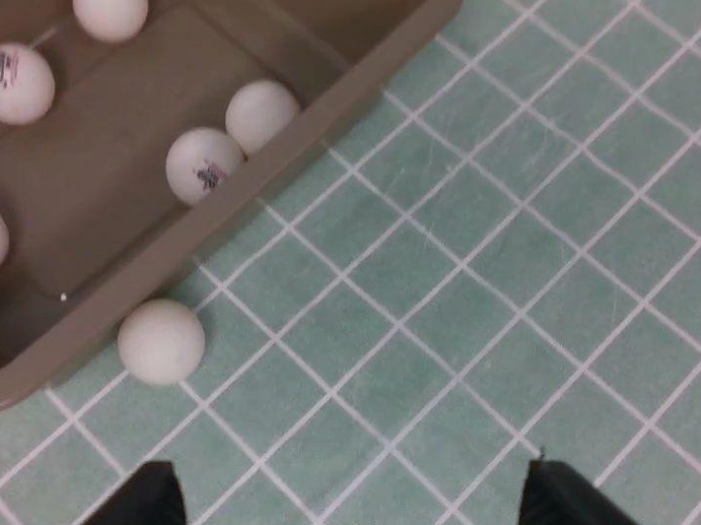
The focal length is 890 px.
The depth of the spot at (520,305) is 17.7 inches.
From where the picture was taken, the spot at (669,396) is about 16.9 inches away.
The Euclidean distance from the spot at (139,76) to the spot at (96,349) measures 6.8 inches.
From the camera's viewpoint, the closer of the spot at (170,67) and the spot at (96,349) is the spot at (96,349).
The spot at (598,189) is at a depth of 19.0 inches.
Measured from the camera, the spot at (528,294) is 17.8 inches away.
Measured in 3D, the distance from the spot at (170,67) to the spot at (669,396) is 12.6 inches.
